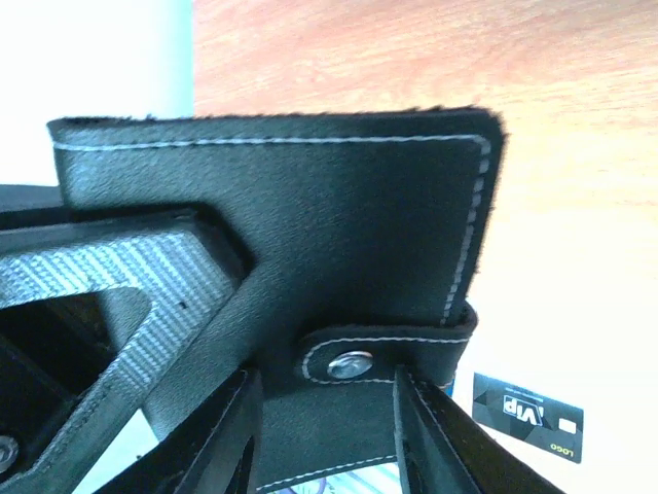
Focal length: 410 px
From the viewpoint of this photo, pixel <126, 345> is 7.4 cm away.
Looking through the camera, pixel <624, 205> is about 26.3 cm away.
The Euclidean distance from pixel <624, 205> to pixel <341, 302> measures 27.2 cm.
